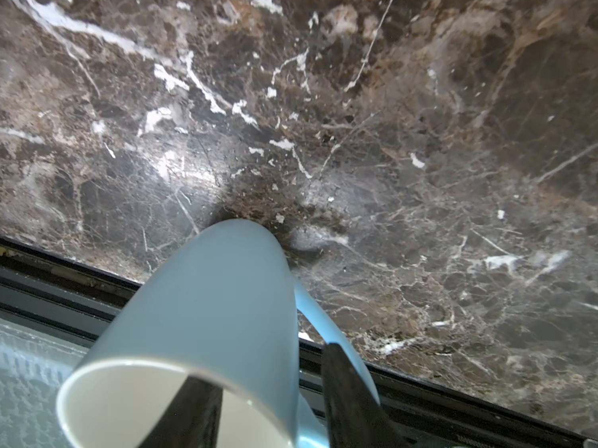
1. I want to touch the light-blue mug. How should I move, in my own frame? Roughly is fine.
20 millimetres to the left / 17 millimetres up / 0 millimetres forward.
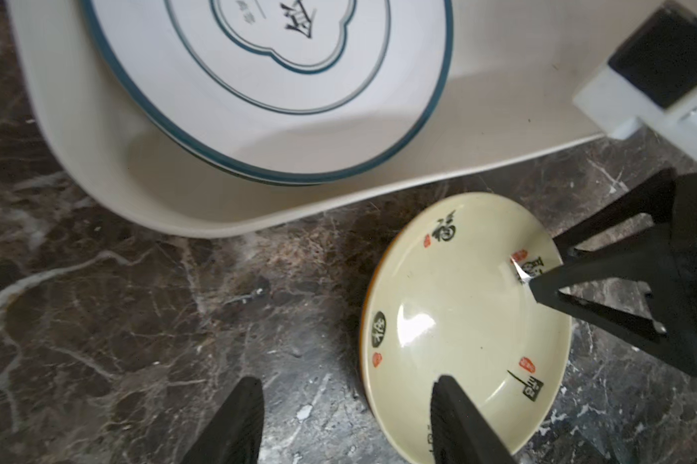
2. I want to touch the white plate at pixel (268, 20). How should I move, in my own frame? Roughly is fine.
36 millimetres to the left / 90 millimetres up / 128 millimetres forward.
